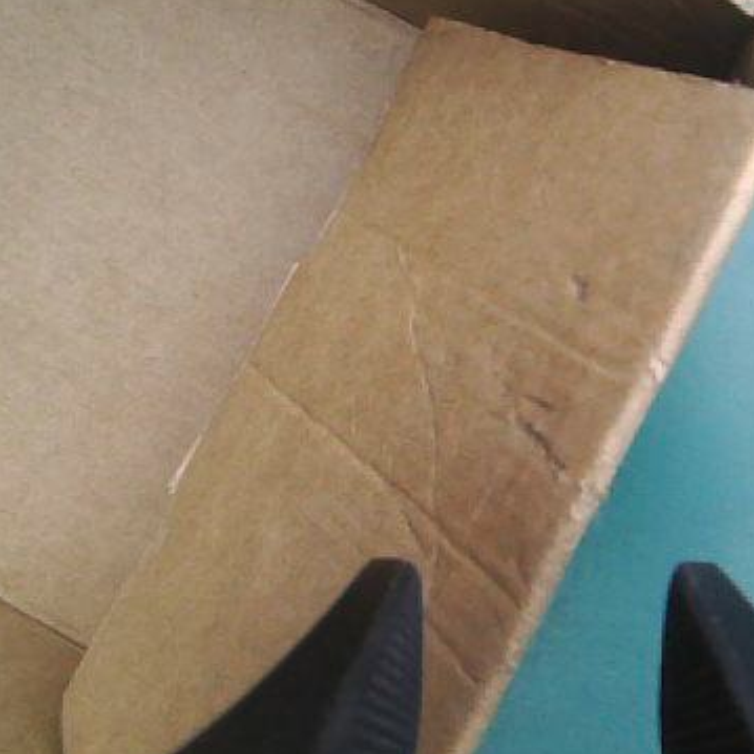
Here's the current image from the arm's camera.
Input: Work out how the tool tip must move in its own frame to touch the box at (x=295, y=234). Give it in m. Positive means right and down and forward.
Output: (-0.059, -0.013, 0.144)
